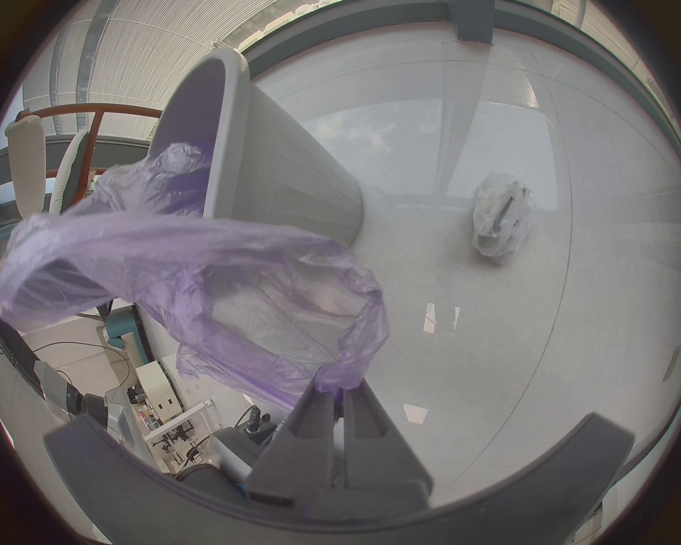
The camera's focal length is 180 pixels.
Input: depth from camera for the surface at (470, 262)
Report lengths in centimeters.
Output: 21.9 cm
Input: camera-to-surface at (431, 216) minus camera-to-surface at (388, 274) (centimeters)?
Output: -3.8 cm
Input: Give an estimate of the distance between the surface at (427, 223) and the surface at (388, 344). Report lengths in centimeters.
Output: 19.8 cm
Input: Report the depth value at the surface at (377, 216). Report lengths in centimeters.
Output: 26.8 cm
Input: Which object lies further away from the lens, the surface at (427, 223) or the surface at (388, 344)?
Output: the surface at (388, 344)
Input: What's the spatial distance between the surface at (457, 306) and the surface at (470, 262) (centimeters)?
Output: 6.6 cm
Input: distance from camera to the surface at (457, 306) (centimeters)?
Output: 23.5 cm
